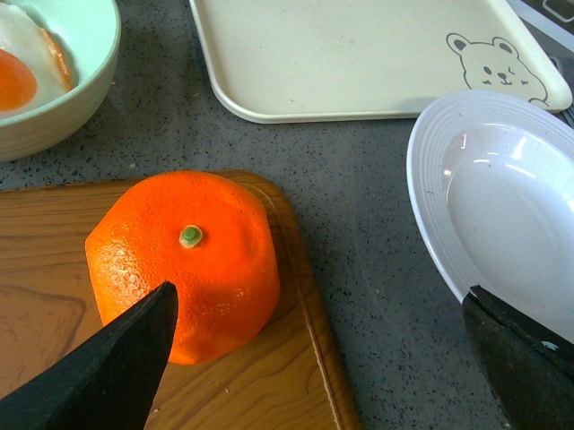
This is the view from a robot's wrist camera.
(1) Need the camera-distance difference: point 111,226 minus point 165,339.
Solution: approximately 3.3 cm
(2) Which has the lower depth value, point 517,368 or point 207,313?
Solution: point 517,368
(3) What's the camera depth reading for point 543,135?
Solution: approximately 28.2 cm
(4) Which is further off, point 103,233 or point 161,348?
Solution: point 103,233
